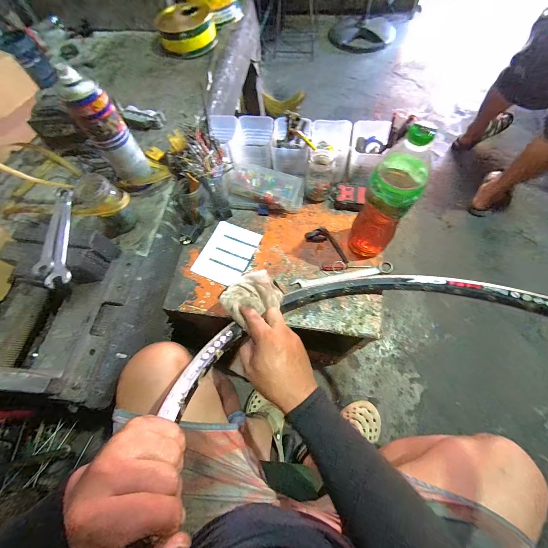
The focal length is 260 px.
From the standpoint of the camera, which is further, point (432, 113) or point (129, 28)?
point (432, 113)

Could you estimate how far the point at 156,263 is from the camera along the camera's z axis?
52.0 cm

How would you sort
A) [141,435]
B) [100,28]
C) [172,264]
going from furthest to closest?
1. [100,28]
2. [172,264]
3. [141,435]

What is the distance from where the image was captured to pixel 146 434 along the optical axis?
230mm

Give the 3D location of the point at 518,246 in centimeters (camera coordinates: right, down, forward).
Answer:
(98.2, -11.2, 104.6)

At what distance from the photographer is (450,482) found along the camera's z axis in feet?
1.41

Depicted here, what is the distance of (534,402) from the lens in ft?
2.71

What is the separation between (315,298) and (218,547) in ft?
1.20

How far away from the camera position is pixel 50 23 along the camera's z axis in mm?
803

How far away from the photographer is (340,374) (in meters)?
0.89

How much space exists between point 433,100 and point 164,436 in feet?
6.39

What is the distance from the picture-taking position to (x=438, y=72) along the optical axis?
151.5 cm

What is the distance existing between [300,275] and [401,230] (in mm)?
781

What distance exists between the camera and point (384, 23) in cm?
167.3

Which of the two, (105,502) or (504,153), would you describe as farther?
(504,153)

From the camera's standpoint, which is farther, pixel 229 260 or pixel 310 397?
pixel 229 260

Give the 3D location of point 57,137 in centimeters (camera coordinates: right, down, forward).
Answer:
(-49.3, -31.0, 59.3)

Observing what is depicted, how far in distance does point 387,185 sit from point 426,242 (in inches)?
34.05

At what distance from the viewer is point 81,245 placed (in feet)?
1.35

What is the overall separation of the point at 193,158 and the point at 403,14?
2119 millimetres

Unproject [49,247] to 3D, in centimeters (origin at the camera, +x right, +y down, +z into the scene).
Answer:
(-35.3, -4.2, 41.0)

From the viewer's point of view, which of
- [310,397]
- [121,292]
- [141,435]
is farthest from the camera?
[121,292]

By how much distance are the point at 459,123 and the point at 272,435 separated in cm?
168.7
